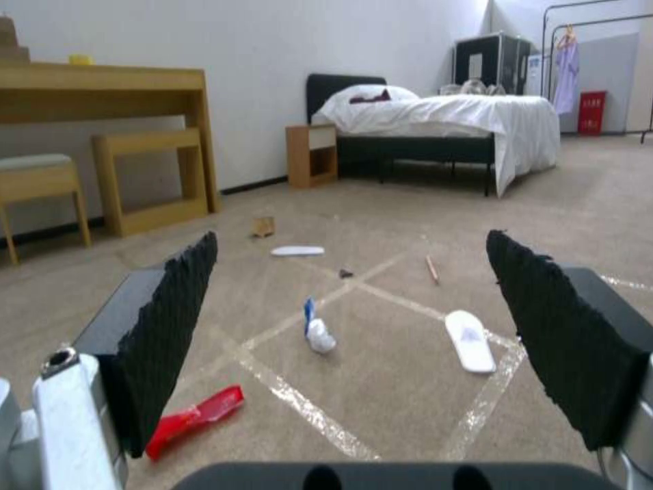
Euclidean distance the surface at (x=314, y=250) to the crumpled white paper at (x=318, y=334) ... 0.74 m
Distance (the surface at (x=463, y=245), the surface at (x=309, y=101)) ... 2.45 m
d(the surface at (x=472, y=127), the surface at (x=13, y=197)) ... 2.81 m
